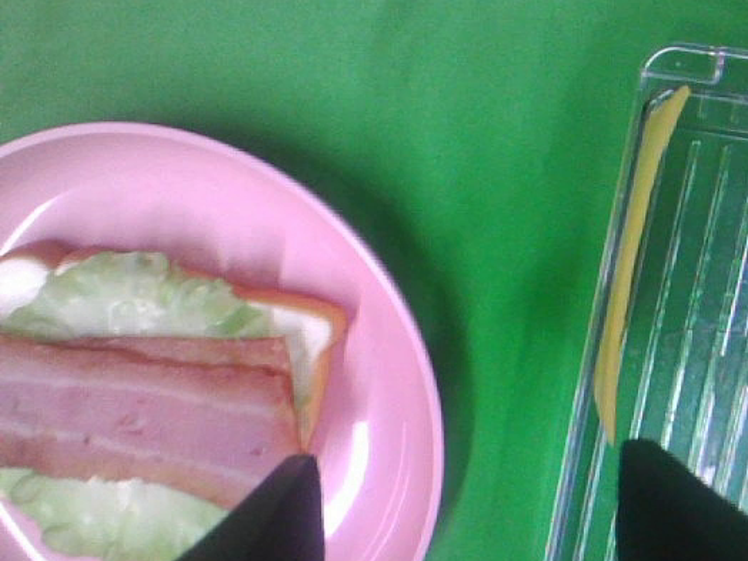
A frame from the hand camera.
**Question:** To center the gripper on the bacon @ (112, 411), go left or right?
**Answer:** From what I can see, left.

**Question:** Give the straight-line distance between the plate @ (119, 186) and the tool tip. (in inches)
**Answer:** 7.9 inches away.

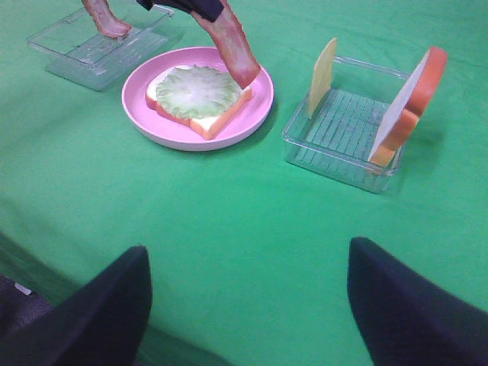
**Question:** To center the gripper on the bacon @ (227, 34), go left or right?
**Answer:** From what I can see, left.

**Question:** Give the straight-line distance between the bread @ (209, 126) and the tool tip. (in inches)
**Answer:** 14.8 inches away.

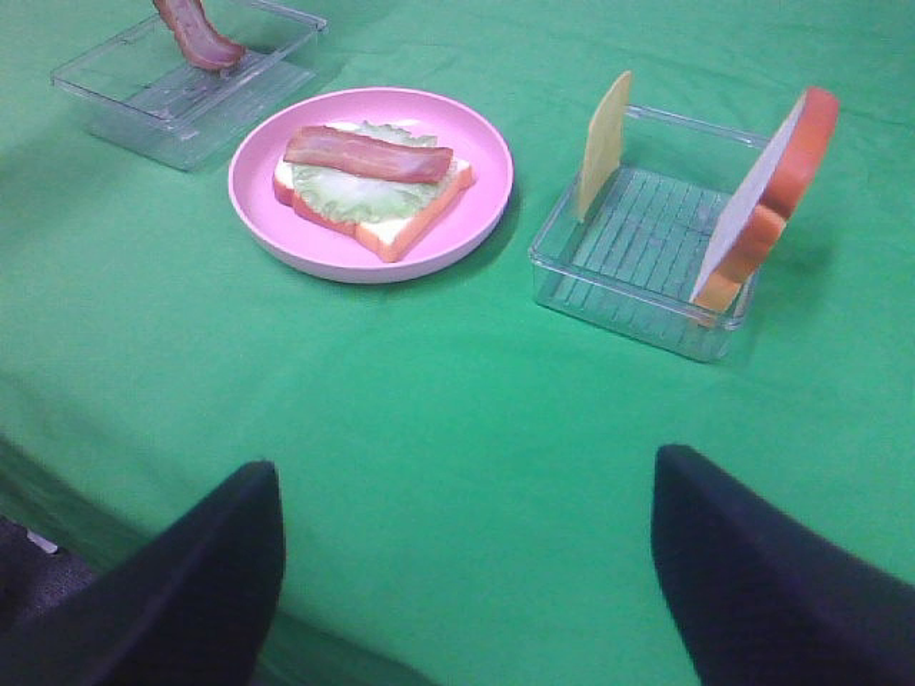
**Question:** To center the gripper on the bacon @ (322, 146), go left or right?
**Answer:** From what I can see, left.

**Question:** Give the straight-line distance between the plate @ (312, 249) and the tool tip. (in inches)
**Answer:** 15.7 inches away.

